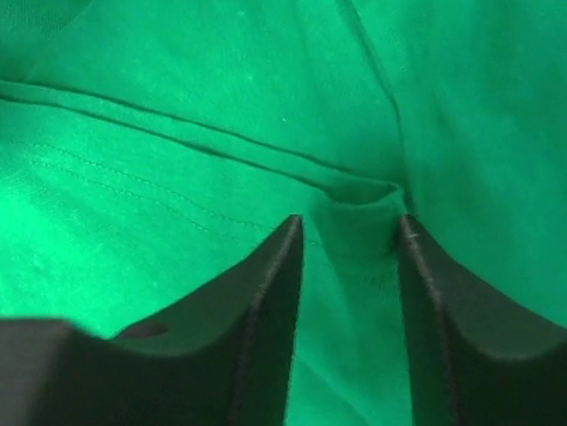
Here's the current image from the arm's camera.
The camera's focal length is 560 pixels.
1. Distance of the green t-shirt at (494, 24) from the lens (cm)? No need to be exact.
Approximately 14 cm.
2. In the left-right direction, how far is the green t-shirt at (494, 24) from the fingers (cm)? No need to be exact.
For the green t-shirt at (494, 24): 4 cm to the right.
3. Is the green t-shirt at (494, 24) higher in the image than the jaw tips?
Yes.
